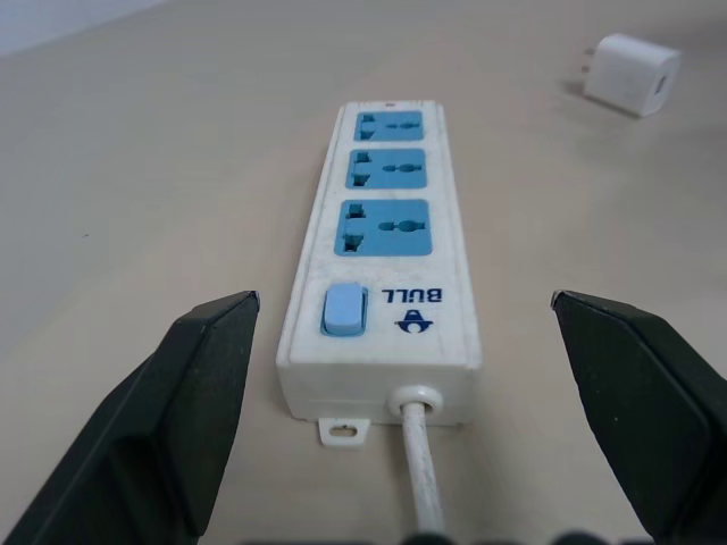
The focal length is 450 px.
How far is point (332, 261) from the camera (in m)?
0.147
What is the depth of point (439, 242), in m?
0.152
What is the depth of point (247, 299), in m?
0.096
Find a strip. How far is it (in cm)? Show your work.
Location: (386, 273)
Endpoints: (299, 259), (467, 264)
Apparent size = √((467 − 299)² + (264 − 259)²) = 168 px
Real size ≈ 5.5 cm
Distance from the camera = focal length × real size ÷ apparent size = 450 × 5.5 ÷ 168 = 14.7 cm
